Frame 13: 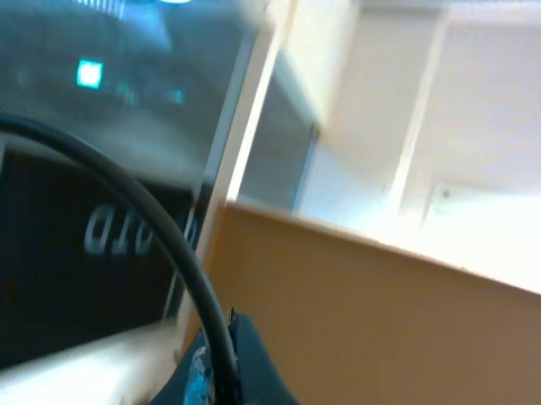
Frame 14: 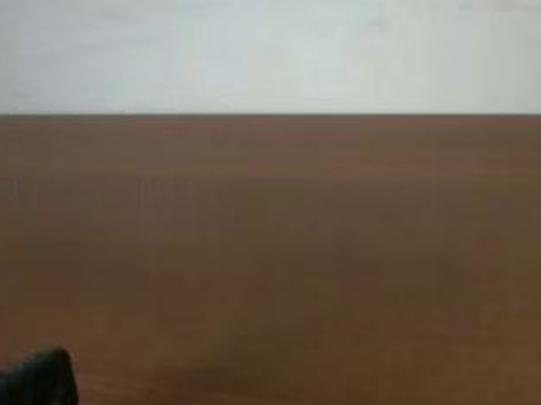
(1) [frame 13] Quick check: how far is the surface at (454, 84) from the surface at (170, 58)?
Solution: 1.89 m
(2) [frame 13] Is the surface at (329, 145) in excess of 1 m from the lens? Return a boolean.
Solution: True
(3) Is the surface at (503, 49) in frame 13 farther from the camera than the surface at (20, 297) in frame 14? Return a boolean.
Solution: True
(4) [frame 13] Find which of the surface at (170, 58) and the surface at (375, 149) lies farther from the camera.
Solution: The surface at (375, 149)
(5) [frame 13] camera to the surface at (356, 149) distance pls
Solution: 2.24 m
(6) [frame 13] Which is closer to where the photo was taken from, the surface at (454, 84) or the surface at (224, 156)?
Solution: The surface at (224, 156)
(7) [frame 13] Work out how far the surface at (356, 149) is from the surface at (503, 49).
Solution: 0.93 m
